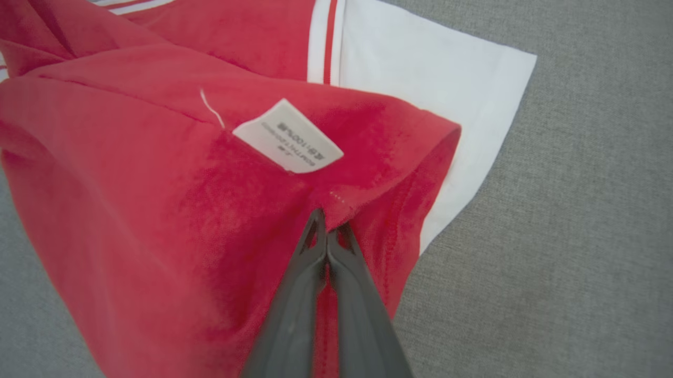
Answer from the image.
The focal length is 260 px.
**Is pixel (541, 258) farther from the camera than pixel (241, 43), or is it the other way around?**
Pixel (241, 43).

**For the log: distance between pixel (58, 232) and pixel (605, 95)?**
0.299 metres.

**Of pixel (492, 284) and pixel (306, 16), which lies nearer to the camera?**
Pixel (492, 284).

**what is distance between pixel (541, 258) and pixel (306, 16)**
0.174 metres.

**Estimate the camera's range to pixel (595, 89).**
0.132 metres.

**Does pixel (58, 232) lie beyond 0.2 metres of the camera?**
No.

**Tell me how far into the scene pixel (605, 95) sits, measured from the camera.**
0.130 metres.

